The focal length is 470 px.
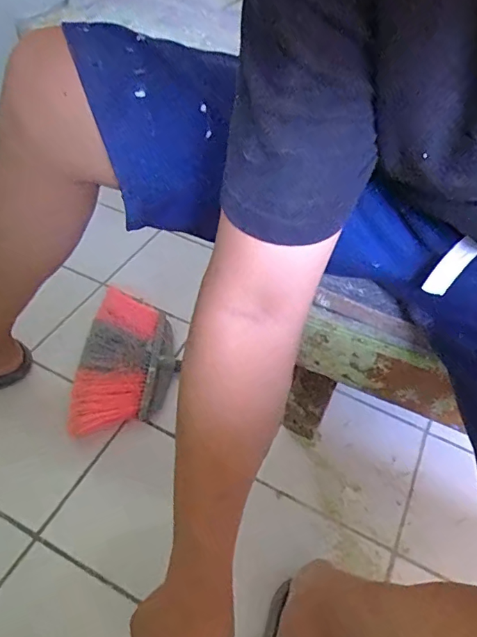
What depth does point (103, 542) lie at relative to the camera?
1.986 feet

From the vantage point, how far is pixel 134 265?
96.0cm

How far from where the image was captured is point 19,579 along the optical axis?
0.572m

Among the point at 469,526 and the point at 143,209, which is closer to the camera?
the point at 143,209

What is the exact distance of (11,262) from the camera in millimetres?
617

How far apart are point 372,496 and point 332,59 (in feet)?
2.061

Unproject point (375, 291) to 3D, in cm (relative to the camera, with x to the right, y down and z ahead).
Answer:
(14.5, -2.8, 50.9)

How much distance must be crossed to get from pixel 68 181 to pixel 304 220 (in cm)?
37.1

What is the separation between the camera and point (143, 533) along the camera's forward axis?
619 mm

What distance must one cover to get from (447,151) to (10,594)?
25.79 inches

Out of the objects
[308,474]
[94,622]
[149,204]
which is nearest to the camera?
[149,204]

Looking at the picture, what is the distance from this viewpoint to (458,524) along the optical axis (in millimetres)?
682

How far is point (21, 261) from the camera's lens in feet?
2.041

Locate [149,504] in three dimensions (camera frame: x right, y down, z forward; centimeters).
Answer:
(-12.5, 26.0, 64.8)

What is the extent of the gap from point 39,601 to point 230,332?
479 mm

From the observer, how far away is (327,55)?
0.739ft

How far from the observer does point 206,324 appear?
1.086 ft

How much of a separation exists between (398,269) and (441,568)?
437mm

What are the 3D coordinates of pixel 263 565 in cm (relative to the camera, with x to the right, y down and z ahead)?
(3.3, 32.7, 61.5)

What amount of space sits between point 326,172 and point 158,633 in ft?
1.271

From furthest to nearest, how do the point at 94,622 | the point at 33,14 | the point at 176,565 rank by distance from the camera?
1. the point at 33,14
2. the point at 94,622
3. the point at 176,565

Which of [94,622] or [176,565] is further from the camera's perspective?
[94,622]

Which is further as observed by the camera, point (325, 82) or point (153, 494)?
point (153, 494)
